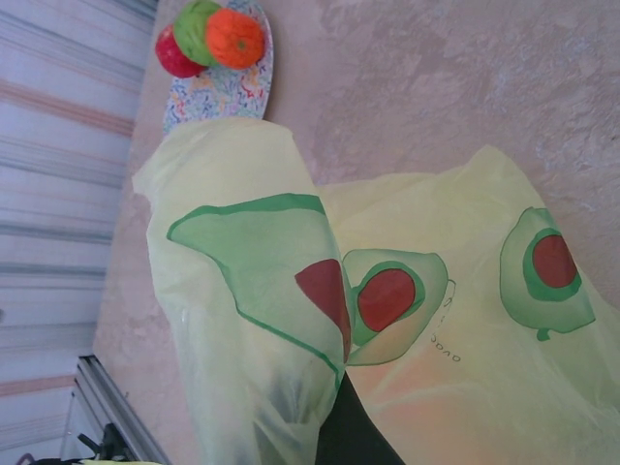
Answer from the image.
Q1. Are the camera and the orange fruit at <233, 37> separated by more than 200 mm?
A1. Yes.

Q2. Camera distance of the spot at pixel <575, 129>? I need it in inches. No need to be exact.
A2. 8 in.

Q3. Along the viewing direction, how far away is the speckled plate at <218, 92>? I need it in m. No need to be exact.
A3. 0.49 m.

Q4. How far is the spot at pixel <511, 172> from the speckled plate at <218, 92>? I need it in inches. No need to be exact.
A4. 15 in.

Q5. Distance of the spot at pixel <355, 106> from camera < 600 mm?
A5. Yes.

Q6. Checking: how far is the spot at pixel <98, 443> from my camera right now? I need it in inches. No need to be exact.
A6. 25 in.

